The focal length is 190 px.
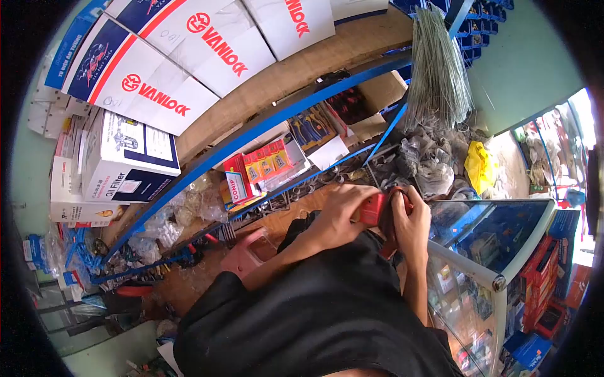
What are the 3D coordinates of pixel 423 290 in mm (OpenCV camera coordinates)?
(231, 192, 292)

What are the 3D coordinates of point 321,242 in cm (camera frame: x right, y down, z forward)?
(2.8, 9.0, 33.7)

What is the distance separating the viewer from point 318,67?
0.731ft

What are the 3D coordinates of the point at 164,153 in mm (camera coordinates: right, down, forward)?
(-212, -59, 229)

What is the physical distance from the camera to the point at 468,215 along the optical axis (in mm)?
660

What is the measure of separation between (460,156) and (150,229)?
6.966 ft

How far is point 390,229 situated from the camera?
12.04 inches

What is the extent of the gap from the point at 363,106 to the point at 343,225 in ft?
1.743

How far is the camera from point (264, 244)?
151.4 centimetres

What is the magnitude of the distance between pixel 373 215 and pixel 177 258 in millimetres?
1705

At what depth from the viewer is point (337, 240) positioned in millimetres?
332

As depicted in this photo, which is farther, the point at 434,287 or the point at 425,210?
the point at 434,287

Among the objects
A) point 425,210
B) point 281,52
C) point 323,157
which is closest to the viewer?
point 281,52

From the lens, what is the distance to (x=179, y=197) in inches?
28.60

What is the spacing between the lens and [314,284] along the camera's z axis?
285 millimetres

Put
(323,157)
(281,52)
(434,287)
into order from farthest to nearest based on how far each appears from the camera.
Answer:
(434,287)
(323,157)
(281,52)

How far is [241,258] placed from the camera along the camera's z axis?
1.114 meters

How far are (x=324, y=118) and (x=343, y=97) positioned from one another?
117 millimetres

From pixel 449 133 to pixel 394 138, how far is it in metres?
0.516

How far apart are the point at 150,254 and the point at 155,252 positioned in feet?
0.162

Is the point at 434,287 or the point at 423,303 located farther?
the point at 434,287

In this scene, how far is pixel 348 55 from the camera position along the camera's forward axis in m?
0.215

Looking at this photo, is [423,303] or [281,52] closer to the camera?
[281,52]
